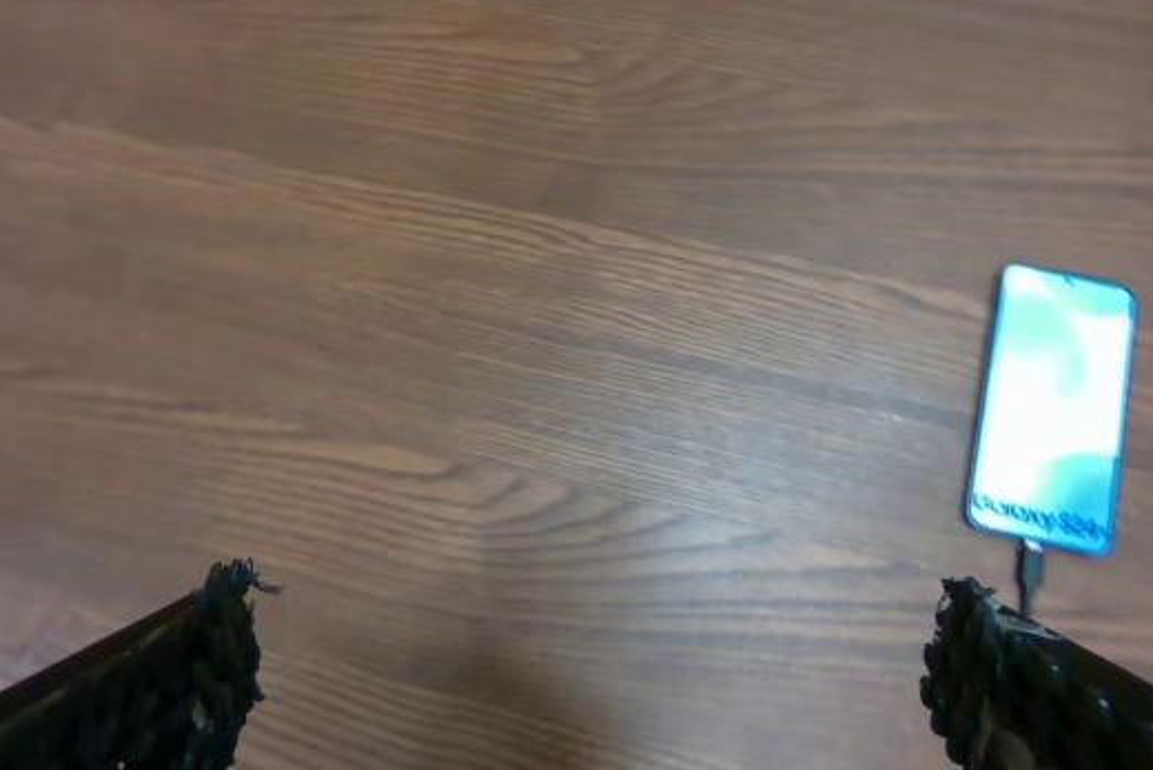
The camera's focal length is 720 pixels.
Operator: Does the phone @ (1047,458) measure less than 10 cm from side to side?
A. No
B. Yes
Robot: B
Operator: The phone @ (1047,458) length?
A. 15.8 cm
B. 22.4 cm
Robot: A
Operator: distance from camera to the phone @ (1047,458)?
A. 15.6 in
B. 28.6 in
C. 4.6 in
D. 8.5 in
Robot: A
